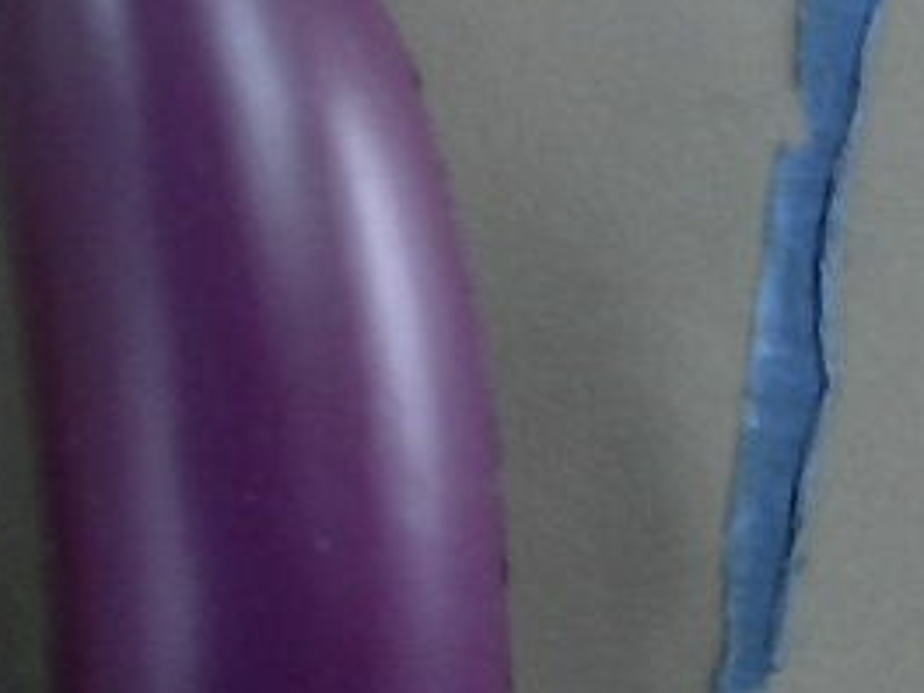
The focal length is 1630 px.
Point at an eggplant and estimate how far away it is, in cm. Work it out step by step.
Location: (257, 358)
Endpoints: (35, 410), (486, 380)
Size in the image = √((486 − 35)² + (410 − 380)²) = 452 px
True size ≈ 4.1 cm
Depth = focal length × true size / size in the image = 1630 × 4.1 / 452 = 14.8 cm
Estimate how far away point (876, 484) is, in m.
0.172
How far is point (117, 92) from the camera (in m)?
0.143
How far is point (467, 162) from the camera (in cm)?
17.3
